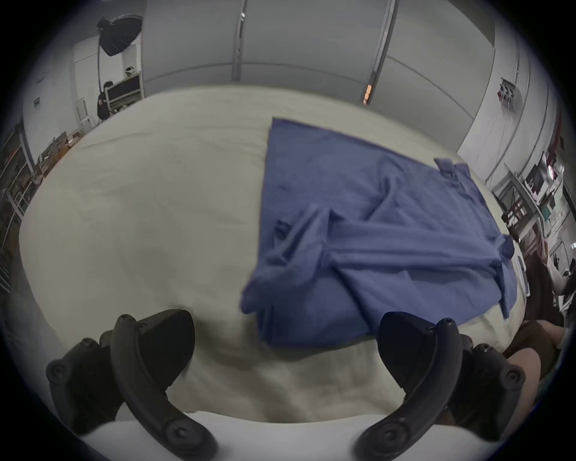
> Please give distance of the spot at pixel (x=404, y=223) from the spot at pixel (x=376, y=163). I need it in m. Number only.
0.105
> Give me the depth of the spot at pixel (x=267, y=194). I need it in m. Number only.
0.140
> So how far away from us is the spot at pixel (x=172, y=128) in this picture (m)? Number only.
0.203
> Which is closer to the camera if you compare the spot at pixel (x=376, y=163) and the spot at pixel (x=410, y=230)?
spot at pixel (x=410, y=230)
